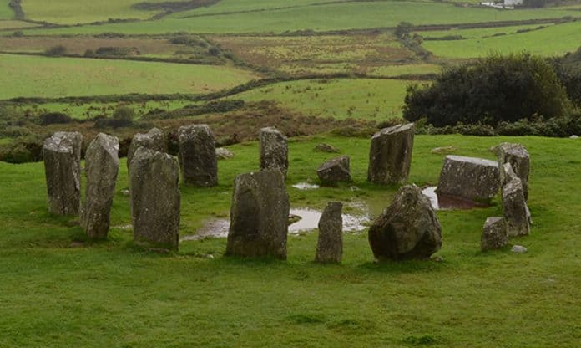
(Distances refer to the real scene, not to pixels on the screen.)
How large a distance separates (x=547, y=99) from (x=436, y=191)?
23565 millimetres

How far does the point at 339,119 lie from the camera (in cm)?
6812

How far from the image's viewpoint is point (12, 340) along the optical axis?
15922 millimetres

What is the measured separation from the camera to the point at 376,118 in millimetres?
67000

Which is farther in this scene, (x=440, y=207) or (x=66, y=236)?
(x=440, y=207)

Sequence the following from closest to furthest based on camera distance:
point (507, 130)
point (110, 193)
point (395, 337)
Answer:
1. point (395, 337)
2. point (110, 193)
3. point (507, 130)

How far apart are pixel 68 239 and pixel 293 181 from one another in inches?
462

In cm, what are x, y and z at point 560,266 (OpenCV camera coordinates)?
(649, 222, 2125)

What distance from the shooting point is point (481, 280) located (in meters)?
20.4

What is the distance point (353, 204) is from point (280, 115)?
128ft

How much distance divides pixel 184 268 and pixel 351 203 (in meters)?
11.1

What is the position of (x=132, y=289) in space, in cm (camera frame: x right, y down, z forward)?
(-349, 255, 1948)

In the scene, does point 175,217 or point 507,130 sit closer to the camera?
point 175,217

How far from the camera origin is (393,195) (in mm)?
32438

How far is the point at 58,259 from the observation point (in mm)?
22203

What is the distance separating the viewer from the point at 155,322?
56.2 ft

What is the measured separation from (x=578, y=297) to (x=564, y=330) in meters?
2.24

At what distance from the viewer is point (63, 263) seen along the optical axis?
21828 mm

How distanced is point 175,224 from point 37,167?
1536cm

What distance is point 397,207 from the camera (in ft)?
71.9

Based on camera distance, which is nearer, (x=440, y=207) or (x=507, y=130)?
(x=440, y=207)

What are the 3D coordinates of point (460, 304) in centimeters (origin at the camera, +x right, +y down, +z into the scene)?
(355, 271, 1848)

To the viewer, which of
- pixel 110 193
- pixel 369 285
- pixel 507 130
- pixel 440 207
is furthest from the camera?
pixel 507 130
